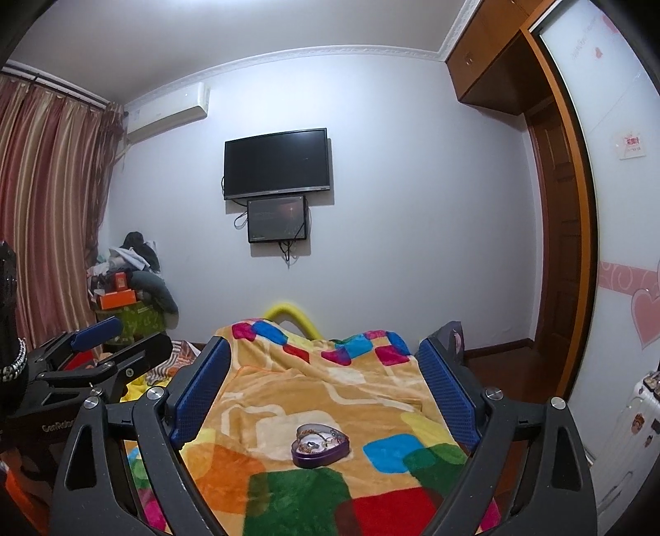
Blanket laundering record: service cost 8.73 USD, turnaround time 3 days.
What's the distance to the cluttered stand at pixel x=128, y=297 from the camera position? I need it in cm.
138
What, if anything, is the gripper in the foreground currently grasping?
The gripper is open and is not grasping anything.
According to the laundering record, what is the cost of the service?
The service cost is 8.73 USD.
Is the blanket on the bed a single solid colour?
No, the blanket has patches of several different colours.
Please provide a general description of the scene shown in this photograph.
The photograph shows a bedroom with pale walls, striped curtains on the left and a brown door on the right. A bed with a multicoloured blanket lies in the centre with a small round purple-rimmed object on it, while two dark screens and a white air conditioner are mounted on the walls. An open black gripper with blue pads occupies the foreground.
does the yellow headboard rail at pixel x=289, y=313 exceed 100cm in distance from the camera
(Y/N)
Y
